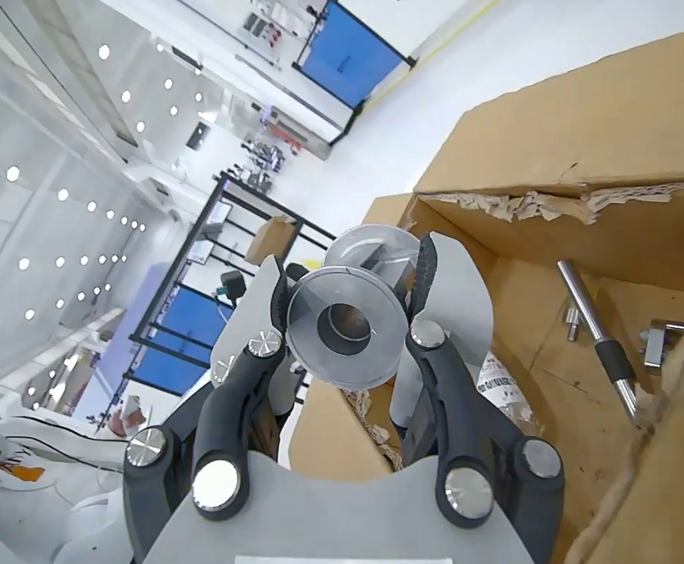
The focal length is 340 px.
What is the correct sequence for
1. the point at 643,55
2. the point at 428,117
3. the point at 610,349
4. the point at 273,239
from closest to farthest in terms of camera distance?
the point at 643,55 < the point at 610,349 < the point at 273,239 < the point at 428,117

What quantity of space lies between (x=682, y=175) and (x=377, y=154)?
348.9 centimetres

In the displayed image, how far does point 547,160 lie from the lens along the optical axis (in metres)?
0.236

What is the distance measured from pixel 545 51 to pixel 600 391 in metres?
2.096

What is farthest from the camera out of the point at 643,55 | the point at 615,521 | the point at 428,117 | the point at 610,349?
the point at 428,117

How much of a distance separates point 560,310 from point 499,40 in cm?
261.0

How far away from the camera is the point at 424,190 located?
389 mm

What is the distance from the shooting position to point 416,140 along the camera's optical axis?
106.36 inches

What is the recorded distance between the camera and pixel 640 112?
0.178 m

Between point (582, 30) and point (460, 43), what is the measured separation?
1510 mm

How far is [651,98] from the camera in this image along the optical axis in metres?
0.174

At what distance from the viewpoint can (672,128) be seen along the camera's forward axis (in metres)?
0.158

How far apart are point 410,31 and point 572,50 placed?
7.627 ft

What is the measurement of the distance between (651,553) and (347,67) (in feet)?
16.052

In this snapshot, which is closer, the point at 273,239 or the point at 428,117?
the point at 273,239

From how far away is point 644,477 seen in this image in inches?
5.29

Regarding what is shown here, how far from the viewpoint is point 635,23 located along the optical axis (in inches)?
46.20

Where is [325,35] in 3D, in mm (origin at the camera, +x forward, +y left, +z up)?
(3755, 235, 2892)

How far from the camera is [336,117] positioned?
476.9 centimetres

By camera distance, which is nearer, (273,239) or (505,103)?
(505,103)

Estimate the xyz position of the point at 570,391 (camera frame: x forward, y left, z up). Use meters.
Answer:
(0.312, -0.212, -0.105)

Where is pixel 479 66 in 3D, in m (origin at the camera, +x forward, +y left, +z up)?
(2.232, -0.961, 1.525)

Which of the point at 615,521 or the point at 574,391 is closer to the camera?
the point at 615,521
